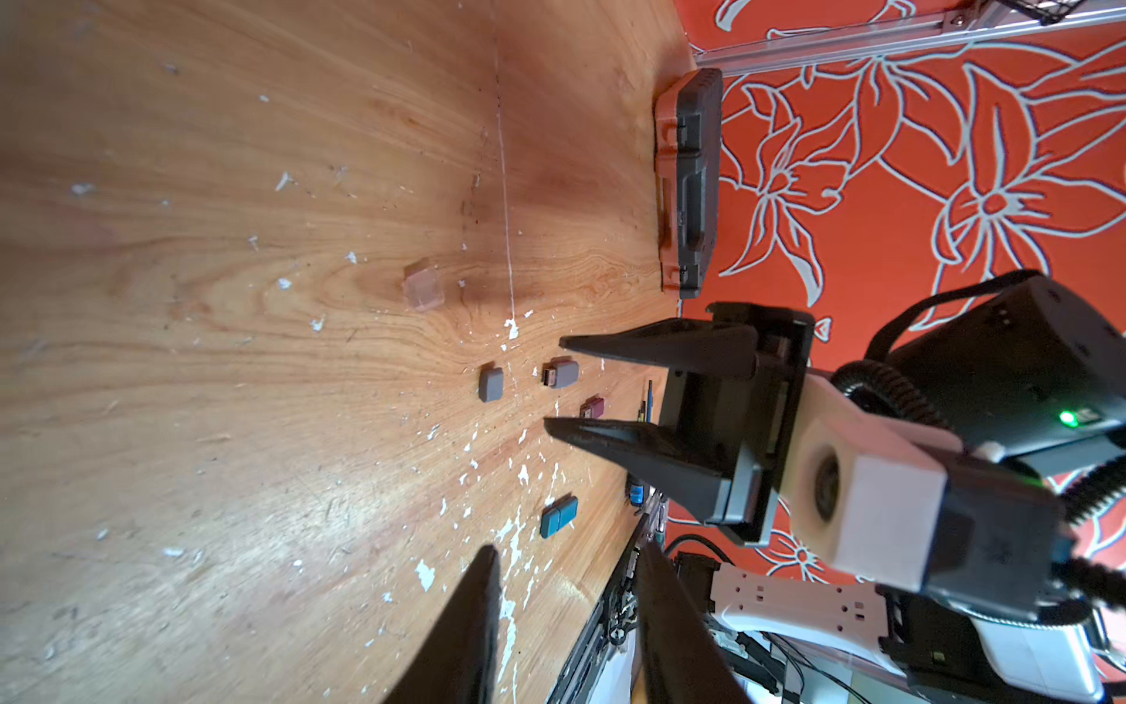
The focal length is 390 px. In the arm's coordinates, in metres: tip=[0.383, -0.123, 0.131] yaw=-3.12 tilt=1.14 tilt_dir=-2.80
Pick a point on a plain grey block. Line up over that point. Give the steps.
Plain grey block: at (490, 389)
Going straight down, the gripper lands at: (295, 466)
Error right in the picture: about 0.106 m
Error up in the picture: about -0.001 m
Picture right, in the arm's axes = (cos(yaw), sin(yaw)) = (cos(-3.12), sin(-3.12)) = (-1.000, -0.022)
Picture up, in the arm's axes = (-sin(yaw), cos(yaw)) = (0.022, -1.000)
Move = error right * picture right + error up * picture up = 0.106 * (-1.000, -0.022) + (-0.001) * (0.022, -1.000) = (-0.106, -0.001) m
Goal = tip + move = (0.383, -0.123) + (-0.106, -0.001) = (0.277, -0.124) m
Length of the move = sqrt((-0.106)^2 + (-0.001)^2) = 0.106 m
Lined up already (within 0.02 m)? 0.106 >= 0.02, so no
